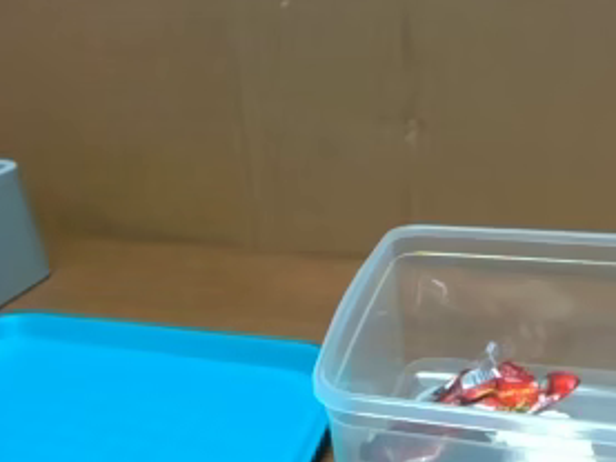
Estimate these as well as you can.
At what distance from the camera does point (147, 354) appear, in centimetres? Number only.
51.8

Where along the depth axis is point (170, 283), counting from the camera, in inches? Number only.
25.1

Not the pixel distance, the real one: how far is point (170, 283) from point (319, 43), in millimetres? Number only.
239

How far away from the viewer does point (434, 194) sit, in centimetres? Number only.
61.5

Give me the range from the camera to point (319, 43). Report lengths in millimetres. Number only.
604

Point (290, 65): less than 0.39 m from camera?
No

